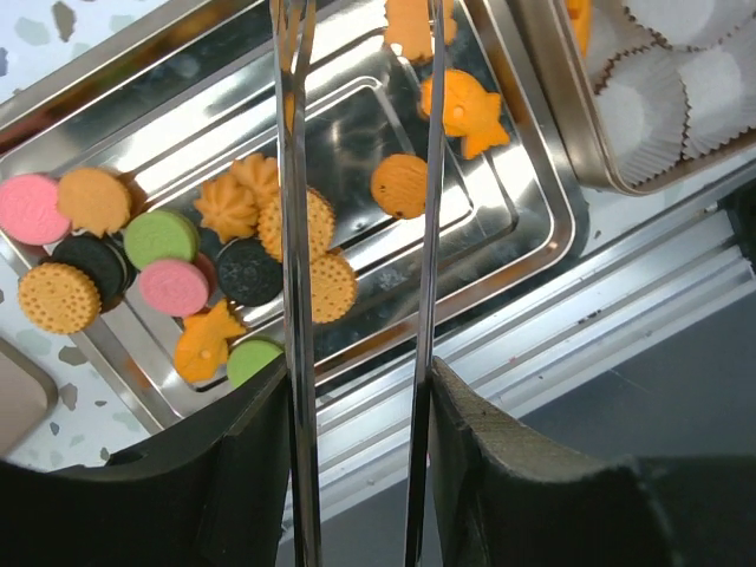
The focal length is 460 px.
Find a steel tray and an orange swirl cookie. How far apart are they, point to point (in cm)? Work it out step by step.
Steel tray: pixel (195, 111), depth ≈ 28.4 cm
Orange swirl cookie: pixel (227, 206), depth ≈ 27.9 cm
Difference across the image ≈ 6.4 cm
Depth difference = 28.4 - 27.9 = 0.5 cm
Total distance = sqrt(difference across the image^2 + depth difference^2) = sqrt(6.4^2 + 0.5^2) = 6.4 cm
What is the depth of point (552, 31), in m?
0.240
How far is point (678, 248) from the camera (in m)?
0.328
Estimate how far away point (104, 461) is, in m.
0.356
